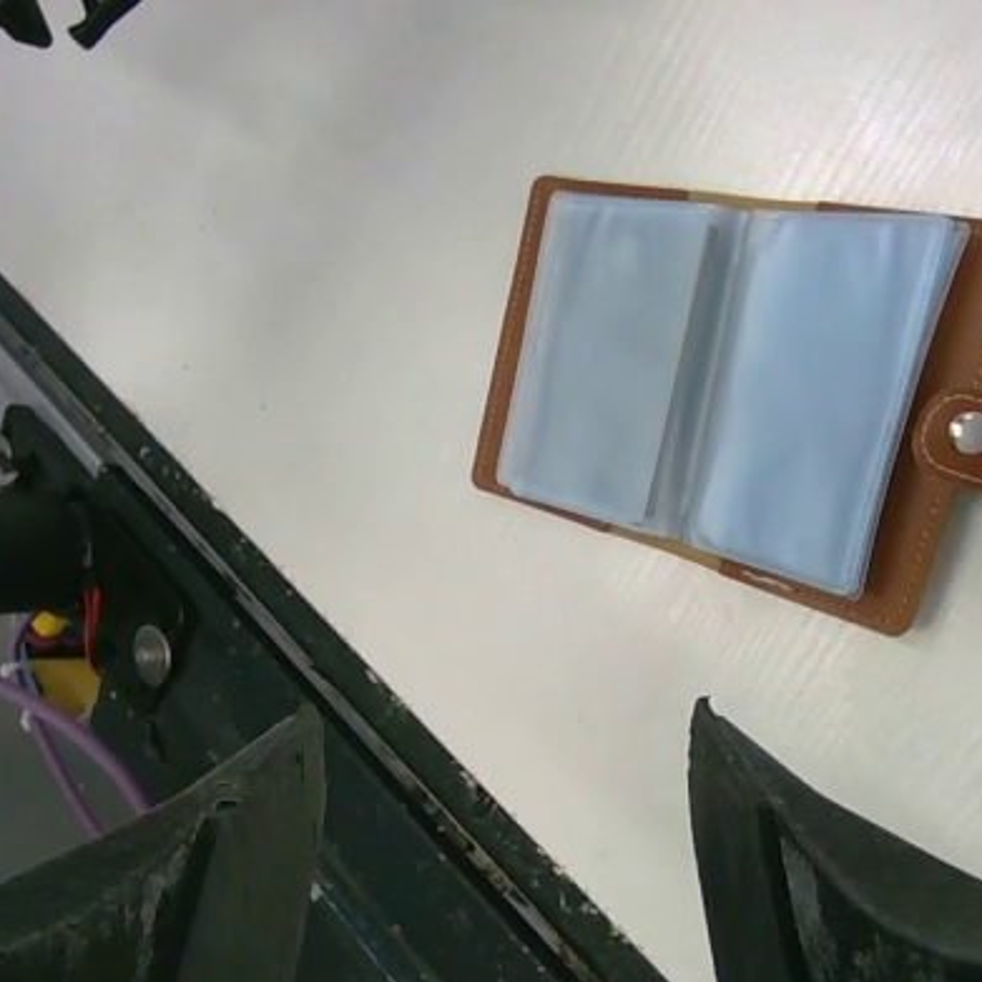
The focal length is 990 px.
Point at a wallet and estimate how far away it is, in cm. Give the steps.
Position in the image: (742, 383)
Opposite edges: (736, 578), (814, 205)
Size in the image = √((814 − 736)² + (578 − 205)²) = 381 px
Physical size ≈ 10.2 cm
Distance from the camera = focal length × physical size ÷ size in the image = 990 × 10.2 ÷ 381 = 26.5 cm
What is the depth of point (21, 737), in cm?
57.2
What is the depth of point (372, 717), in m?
0.393
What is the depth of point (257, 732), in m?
0.439
